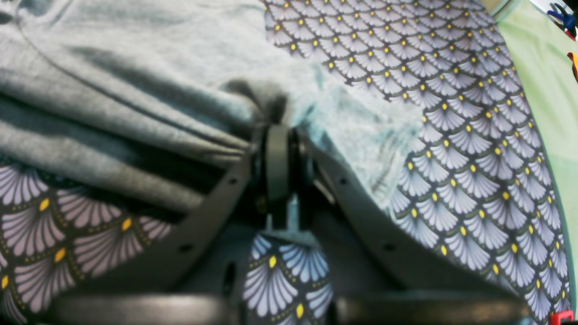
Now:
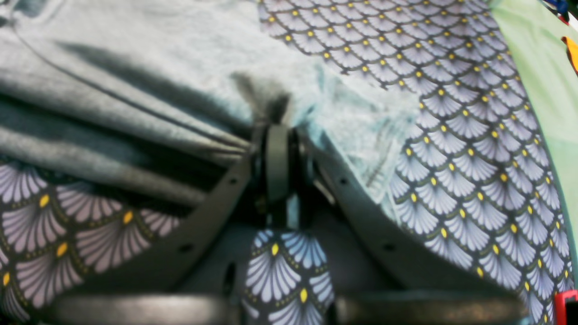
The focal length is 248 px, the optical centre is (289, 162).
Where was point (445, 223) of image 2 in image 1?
[445, 240]
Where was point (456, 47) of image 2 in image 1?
[461, 61]
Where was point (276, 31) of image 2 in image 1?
[281, 39]
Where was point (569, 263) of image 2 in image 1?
[566, 284]
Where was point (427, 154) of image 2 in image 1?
[429, 168]
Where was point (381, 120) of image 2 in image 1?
[384, 131]
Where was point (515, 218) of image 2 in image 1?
[516, 238]
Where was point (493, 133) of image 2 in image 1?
[496, 150]
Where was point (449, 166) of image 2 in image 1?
[450, 182]
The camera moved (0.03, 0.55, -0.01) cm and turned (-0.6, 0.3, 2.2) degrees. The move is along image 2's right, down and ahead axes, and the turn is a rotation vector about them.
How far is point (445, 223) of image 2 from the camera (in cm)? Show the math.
Match in image 1: (445, 240)
Lens distortion: small
Without the rotation = (445, 240) rotated by (0.6, -0.3, -2.2) degrees = (446, 231)
Disparity in y = 231 - 223 = 8 px, too small to triangulate
Depth ≈ 17.4 cm
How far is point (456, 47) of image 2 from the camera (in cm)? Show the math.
Match in image 1: (461, 61)
Lens distortion: small
Without the rotation = (461, 61) rotated by (0.6, -0.3, -2.2) degrees = (456, 52)
Disparity in y = 52 - 47 = 5 px, too small to triangulate
Depth ≈ 27.5 cm
